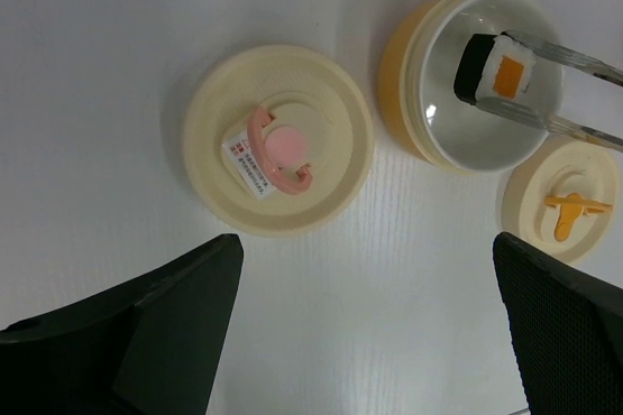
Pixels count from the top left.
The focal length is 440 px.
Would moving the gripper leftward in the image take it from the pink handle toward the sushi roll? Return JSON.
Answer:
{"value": "no"}
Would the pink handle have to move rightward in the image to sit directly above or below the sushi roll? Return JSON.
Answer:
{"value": "yes"}
